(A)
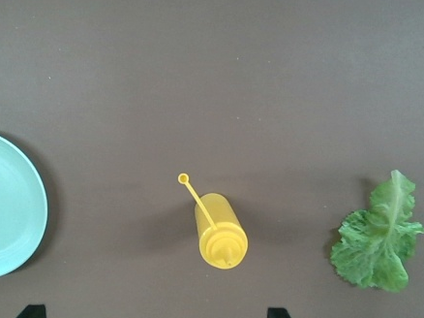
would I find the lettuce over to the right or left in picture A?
right
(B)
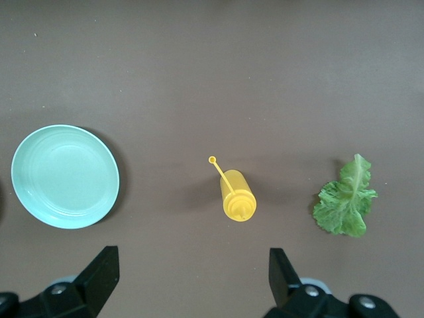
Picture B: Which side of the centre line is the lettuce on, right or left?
right
